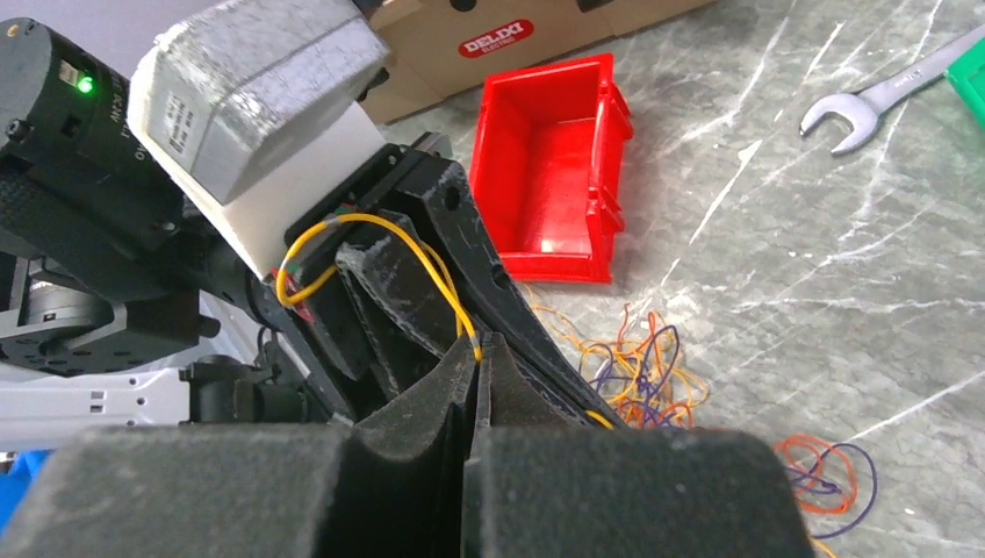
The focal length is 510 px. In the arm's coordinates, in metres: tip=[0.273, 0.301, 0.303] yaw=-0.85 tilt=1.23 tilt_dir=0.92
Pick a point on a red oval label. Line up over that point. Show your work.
Red oval label: at (515, 31)
Going straight down, the gripper lands at: (530, 354)
Offset right in the image ≈ -0.100 m
Offset up in the image ≈ 0.337 m
Image right, in the arm's axes = (cos(yaw), sin(yaw)) = (cos(-0.85), sin(-0.85)) = (0.660, -0.751)
Image up, in the arm's axes = (-sin(yaw), cos(yaw)) = (0.751, 0.660)
Move = offset right × image right + offset up × image up = -0.100 × (0.660, -0.751) + 0.337 × (0.751, 0.660) = (0.187, 0.298) m
New position = tip + move = (0.273, 0.301) + (0.187, 0.298) = (0.460, 0.599) m
Length of the move = √(0.187² + 0.298²) = 0.352 m
Already lined up (within 0.02 m)? 0.352 ≥ 0.02, so no
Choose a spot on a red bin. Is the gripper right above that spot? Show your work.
Red bin: at (555, 128)
Going straight down, the gripper lands at: (530, 354)
Offset right in the image ≈ -0.088 m, ignoring height (the point only appears right of the landing spot because of the viewpoint)
Offset up in the image ≈ 0.262 m
Image right, in the arm's axes = (cos(yaw), sin(yaw)) = (cos(-0.85), sin(-0.85)) = (0.660, -0.751)
Image up, in the arm's axes = (-sin(yaw), cos(yaw)) = (0.751, 0.660)
Move = offset right × image right + offset up × image up = -0.088 × (0.660, -0.751) + 0.262 × (0.751, 0.660) = (0.139, 0.239) m
New position = tip + move = (0.273, 0.301) + (0.139, 0.239) = (0.412, 0.540) m
Length of the move = √(0.139² + 0.239²) = 0.276 m
Lined up (within 0.02 m)? 0.276 ≥ 0.02, so no
